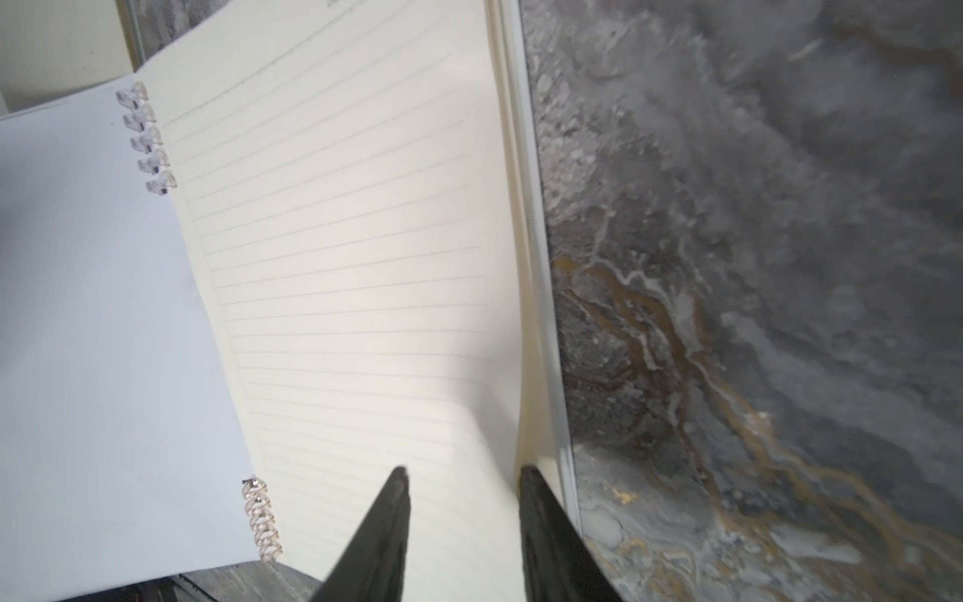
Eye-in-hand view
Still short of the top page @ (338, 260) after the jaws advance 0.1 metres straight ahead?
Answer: No.
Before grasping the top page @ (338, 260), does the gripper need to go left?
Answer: Yes.
